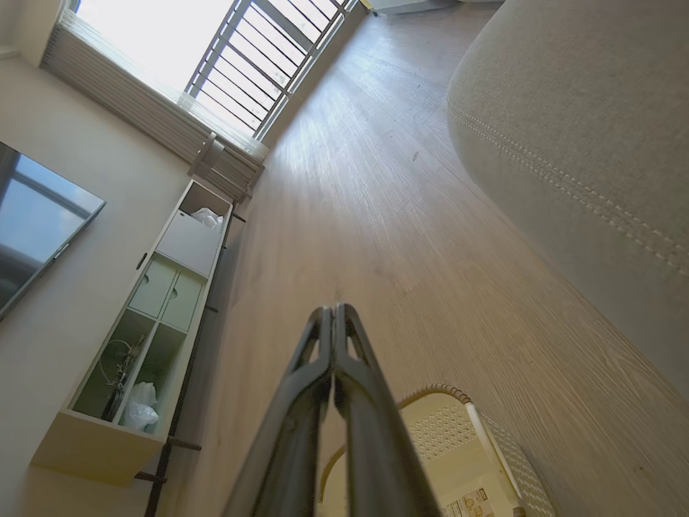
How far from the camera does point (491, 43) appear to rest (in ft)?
1.11

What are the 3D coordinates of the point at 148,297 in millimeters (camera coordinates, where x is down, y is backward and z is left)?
(180, -1583, 895)

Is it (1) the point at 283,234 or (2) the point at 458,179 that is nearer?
(2) the point at 458,179

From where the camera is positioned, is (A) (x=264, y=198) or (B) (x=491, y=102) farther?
(A) (x=264, y=198)

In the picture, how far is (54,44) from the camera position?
2.58 m

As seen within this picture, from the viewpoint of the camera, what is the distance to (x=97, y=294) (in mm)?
1748

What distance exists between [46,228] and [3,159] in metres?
0.52

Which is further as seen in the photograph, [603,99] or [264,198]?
[264,198]

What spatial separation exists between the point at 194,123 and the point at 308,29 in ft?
4.21

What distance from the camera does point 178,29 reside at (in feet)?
9.35

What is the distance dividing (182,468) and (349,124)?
171.3 cm

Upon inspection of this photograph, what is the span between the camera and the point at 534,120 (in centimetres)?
24.9

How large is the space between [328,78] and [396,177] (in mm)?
2050

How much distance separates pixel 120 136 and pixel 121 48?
77.6cm

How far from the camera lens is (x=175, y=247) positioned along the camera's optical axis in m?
1.90

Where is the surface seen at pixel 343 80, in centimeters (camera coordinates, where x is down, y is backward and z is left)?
(-119.4, -235.9, 0.6)

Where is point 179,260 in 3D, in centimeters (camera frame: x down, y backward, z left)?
(1.1, -184.2, 87.2)

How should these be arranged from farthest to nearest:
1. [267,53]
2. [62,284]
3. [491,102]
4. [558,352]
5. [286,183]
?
[267,53], [286,183], [62,284], [558,352], [491,102]

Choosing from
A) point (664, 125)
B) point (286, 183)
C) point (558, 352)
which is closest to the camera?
point (664, 125)

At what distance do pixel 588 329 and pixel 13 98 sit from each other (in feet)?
11.06

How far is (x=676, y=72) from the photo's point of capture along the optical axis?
16.6 cm

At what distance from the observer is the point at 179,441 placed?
4.242 ft

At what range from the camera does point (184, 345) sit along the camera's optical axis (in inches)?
61.22
